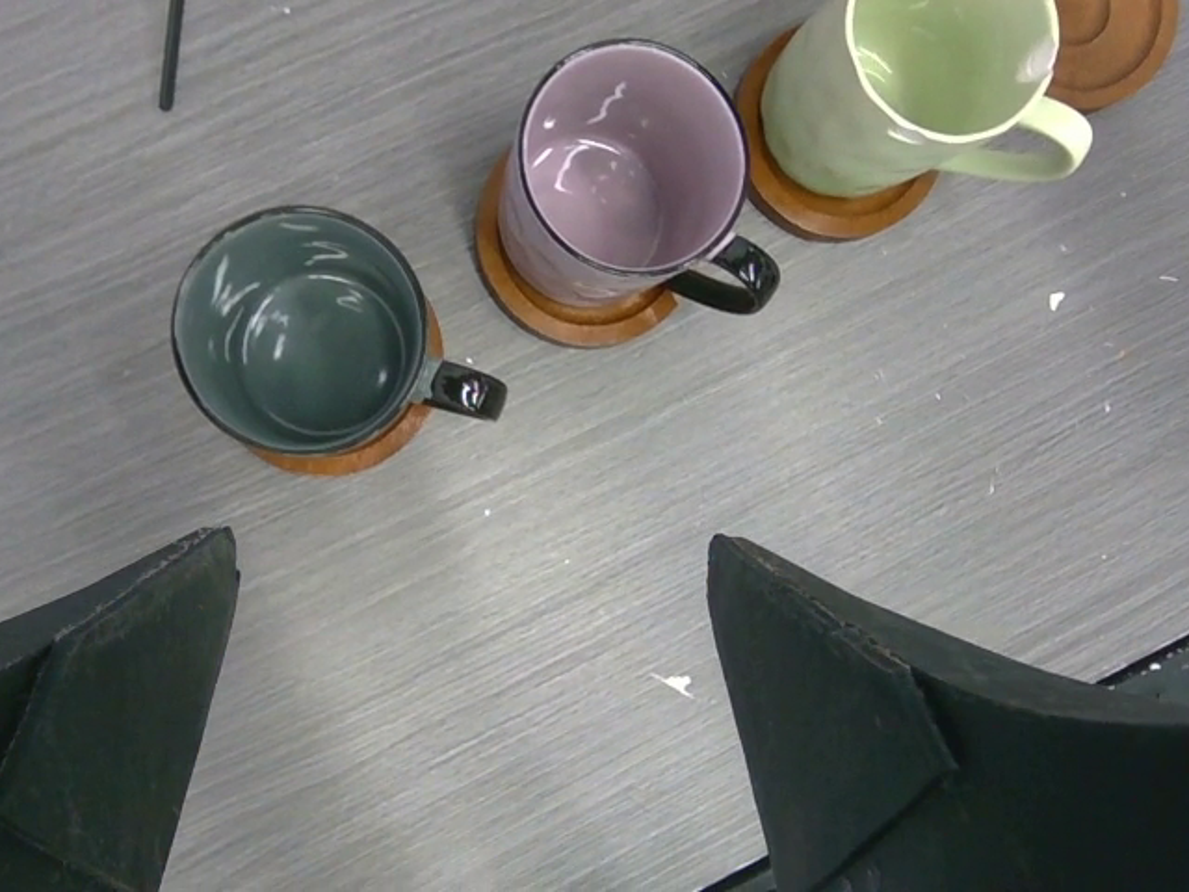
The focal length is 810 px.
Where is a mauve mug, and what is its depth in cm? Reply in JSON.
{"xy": [623, 196], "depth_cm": 38.2}
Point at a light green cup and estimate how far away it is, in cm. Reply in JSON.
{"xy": [907, 78], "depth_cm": 36.2}
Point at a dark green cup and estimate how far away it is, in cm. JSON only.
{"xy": [300, 314], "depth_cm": 36.2}
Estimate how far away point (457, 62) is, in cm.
38.5
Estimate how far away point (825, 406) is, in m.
0.403
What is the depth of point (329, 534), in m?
0.380
